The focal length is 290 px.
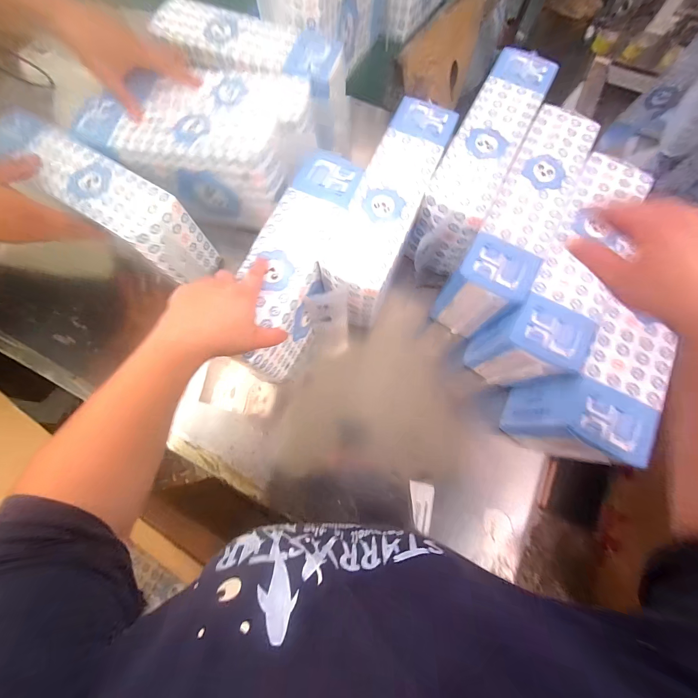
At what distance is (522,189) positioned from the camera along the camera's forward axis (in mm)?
399

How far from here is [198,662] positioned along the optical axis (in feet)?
0.523

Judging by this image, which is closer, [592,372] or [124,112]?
[592,372]

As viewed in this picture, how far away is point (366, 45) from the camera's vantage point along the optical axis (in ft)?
2.121

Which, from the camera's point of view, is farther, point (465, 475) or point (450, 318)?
point (465, 475)

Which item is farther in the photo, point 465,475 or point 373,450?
point 373,450

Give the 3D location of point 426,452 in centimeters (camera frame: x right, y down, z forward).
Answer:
(18.2, 24.5, 69.2)

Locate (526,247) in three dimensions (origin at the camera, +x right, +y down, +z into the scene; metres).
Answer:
(0.230, -0.132, 0.381)

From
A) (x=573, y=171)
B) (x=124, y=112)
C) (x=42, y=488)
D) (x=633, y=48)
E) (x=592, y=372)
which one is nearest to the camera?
(x=42, y=488)

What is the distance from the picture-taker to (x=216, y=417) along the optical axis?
47.7 centimetres

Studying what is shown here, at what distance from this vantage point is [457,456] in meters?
0.630

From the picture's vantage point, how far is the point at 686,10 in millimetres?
1372

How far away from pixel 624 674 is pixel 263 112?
0.646 metres

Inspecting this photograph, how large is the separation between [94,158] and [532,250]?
61.9 cm

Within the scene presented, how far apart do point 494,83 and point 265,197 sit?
38.9 cm

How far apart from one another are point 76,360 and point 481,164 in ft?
2.408

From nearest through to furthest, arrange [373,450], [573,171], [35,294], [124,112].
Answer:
[573,171] → [124,112] → [35,294] → [373,450]

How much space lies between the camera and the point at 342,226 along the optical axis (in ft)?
1.292

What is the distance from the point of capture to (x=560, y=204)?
1.287 feet

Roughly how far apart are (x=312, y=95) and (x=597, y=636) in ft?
2.162

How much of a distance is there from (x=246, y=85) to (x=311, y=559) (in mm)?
618

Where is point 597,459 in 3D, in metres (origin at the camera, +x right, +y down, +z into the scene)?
(0.284, 0.127, 0.334)

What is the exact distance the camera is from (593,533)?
43.0 cm
